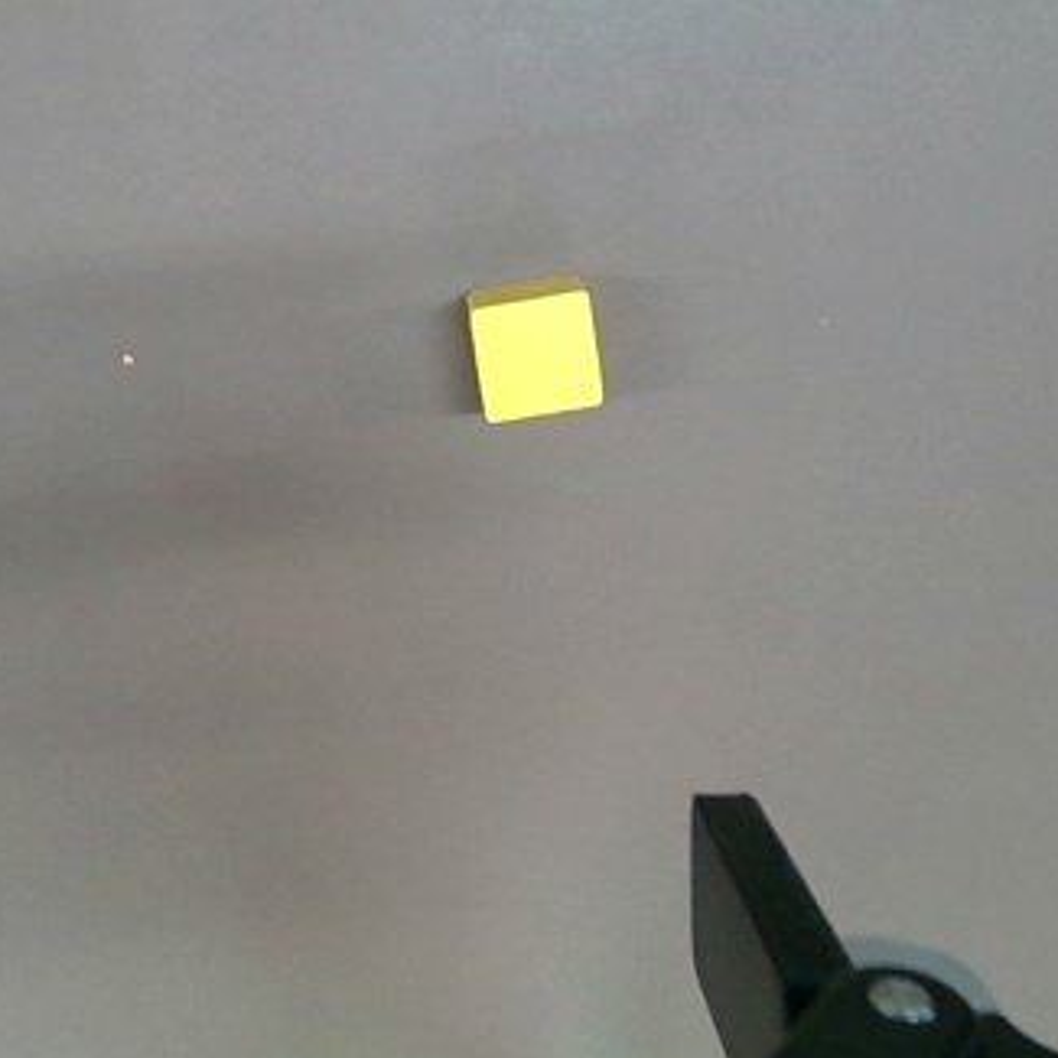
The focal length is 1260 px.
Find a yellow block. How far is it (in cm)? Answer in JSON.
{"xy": [532, 327], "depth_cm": 52.0}
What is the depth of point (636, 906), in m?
0.628
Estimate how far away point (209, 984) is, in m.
0.646
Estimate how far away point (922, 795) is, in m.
0.610
